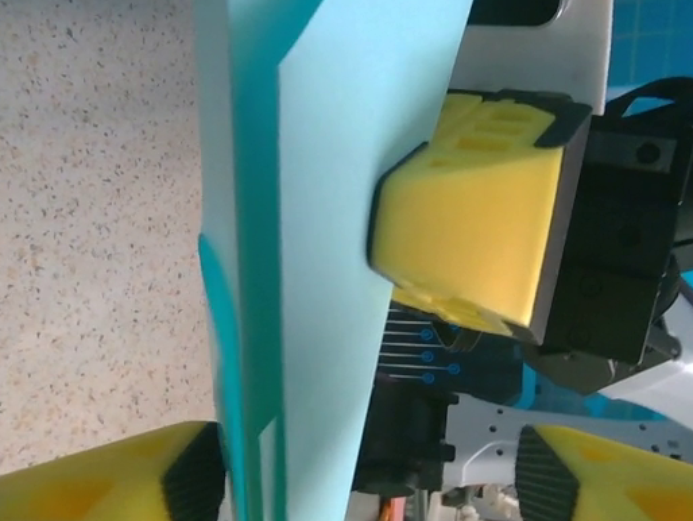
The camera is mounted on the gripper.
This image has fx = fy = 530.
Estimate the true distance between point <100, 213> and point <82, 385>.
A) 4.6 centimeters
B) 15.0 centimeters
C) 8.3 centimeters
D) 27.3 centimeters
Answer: C) 8.3 centimeters
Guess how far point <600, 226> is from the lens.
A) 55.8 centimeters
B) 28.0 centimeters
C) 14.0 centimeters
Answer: C) 14.0 centimeters
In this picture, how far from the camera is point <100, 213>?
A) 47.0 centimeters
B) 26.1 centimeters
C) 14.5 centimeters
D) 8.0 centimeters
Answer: B) 26.1 centimeters
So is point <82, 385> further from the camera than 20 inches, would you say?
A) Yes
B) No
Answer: B) No
